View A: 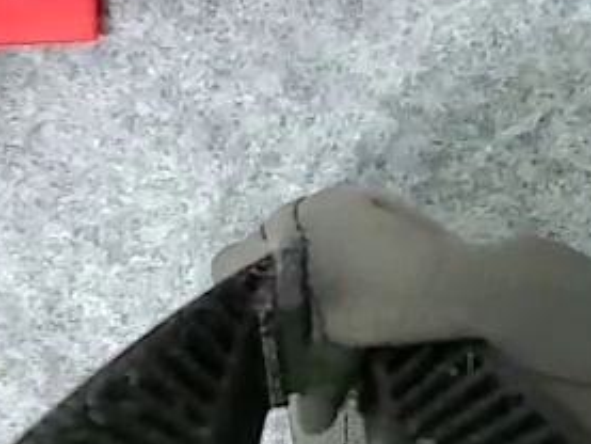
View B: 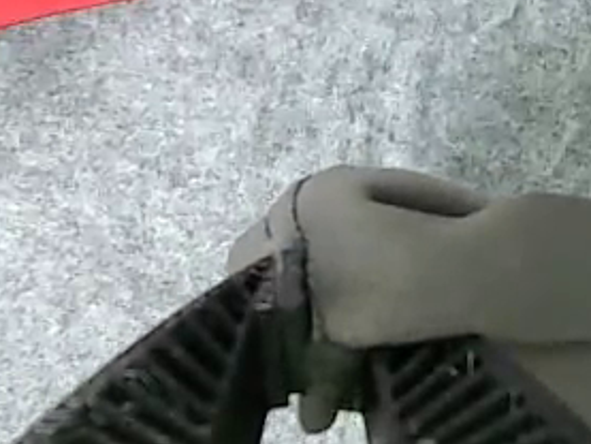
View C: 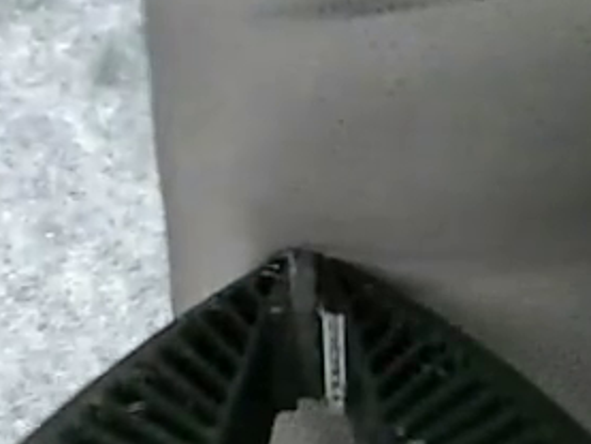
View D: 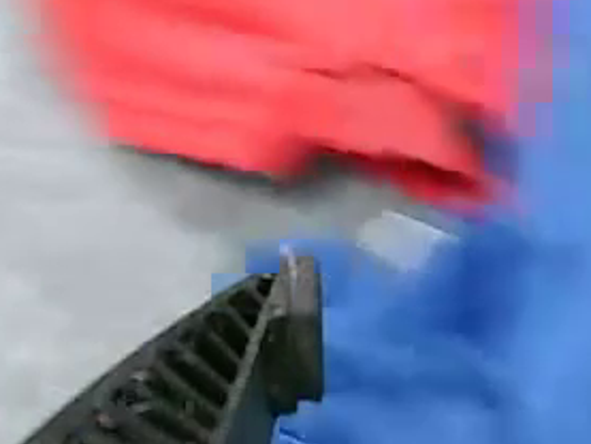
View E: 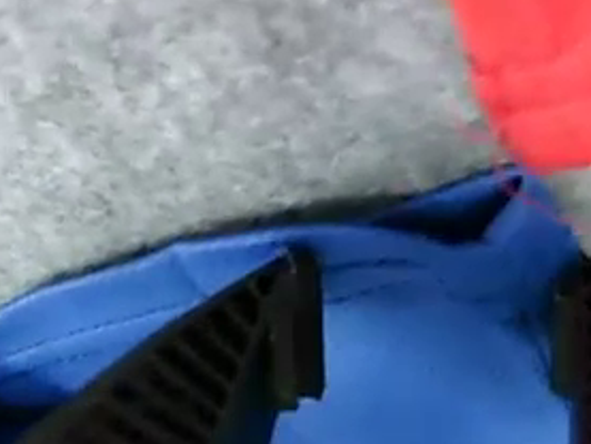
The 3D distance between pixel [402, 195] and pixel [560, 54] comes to 4 centimeters.
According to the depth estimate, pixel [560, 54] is 9 centimeters from the camera.
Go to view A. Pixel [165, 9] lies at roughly 19 centimeters from the camera.
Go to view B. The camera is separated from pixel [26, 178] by 25 centimeters.
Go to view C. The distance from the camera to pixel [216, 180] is 13 centimeters.
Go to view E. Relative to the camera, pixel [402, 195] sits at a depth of 12 centimeters.
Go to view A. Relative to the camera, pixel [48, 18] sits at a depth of 19 centimeters.
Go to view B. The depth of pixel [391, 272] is 13 centimeters.
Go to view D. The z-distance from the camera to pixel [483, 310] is 29 centimeters.
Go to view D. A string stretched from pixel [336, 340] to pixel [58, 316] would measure 8 centimeters.
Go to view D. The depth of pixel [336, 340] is 28 centimeters.
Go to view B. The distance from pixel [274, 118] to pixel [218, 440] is 14 centimeters.
